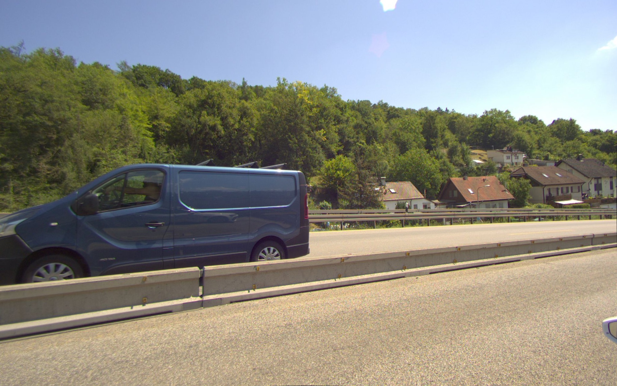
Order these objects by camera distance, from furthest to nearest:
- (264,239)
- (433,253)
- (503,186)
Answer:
(503,186) > (433,253) > (264,239)

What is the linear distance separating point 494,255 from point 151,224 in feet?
24.1

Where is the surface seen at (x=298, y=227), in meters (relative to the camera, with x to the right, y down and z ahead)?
(-0.23, 0.60, 6.12)

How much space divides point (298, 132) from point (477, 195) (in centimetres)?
3603

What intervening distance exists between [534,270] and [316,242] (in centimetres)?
471

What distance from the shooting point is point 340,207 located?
6.56m

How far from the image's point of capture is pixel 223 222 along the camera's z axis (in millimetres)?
5237

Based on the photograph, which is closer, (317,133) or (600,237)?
(600,237)

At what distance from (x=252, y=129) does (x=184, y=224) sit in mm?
72705

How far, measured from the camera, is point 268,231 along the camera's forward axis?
5.75m

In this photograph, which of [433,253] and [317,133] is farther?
[317,133]

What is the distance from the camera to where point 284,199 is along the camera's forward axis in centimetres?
598

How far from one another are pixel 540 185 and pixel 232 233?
74162 millimetres

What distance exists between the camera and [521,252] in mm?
8102

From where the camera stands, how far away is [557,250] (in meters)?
9.04

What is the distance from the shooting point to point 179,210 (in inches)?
193

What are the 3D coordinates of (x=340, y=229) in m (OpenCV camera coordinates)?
(0.60, 0.67, 6.43)

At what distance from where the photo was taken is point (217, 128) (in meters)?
65.3

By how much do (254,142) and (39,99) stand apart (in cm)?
3996

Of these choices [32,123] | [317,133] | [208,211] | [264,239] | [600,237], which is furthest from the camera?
[317,133]

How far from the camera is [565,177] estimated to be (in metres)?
65.7

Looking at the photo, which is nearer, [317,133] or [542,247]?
[542,247]

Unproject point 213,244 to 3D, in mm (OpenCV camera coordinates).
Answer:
(-1615, 781, 5266)
